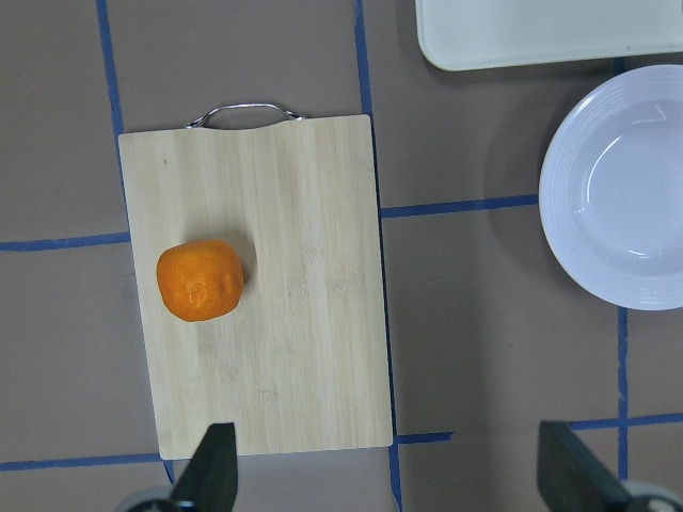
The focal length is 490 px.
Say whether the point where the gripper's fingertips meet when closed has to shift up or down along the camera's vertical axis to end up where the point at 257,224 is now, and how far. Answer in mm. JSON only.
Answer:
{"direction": "up", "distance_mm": 88}

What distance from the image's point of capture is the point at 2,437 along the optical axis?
0.52 m

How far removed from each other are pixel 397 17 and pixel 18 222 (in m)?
0.42

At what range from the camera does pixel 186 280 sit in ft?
1.38

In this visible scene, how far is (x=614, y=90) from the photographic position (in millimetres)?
436

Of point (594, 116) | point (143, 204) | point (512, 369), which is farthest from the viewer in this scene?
point (512, 369)

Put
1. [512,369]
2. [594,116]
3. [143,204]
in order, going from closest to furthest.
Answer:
[594,116], [143,204], [512,369]

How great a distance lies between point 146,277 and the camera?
0.48m

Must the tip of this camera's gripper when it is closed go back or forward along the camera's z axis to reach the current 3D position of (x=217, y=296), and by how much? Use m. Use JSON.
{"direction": "forward", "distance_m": 0.266}

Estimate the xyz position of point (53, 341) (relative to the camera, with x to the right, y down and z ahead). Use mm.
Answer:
(-299, 89, 504)

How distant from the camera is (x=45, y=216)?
19.14 inches

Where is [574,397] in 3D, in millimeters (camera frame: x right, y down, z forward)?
(236, 147, 510)

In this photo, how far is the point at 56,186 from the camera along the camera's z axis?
18.98 inches

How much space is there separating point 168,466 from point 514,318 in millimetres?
395

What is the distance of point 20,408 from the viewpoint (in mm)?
514

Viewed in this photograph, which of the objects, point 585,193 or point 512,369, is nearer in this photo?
point 585,193

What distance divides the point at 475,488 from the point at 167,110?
0.50 meters

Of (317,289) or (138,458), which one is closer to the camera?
(317,289)

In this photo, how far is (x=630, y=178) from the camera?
47.2 centimetres

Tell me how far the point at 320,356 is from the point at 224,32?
0.32m

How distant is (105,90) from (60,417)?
1.111 feet

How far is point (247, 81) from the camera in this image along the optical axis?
467mm

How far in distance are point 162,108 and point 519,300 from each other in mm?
396

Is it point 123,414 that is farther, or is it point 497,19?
point 123,414

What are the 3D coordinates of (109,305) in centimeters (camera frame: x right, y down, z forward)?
(-23.9, 5.1, 49.9)

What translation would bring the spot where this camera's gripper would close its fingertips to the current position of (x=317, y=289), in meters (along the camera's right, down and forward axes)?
(-0.040, -0.025, 0.322)

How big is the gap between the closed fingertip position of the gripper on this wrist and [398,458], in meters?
0.39
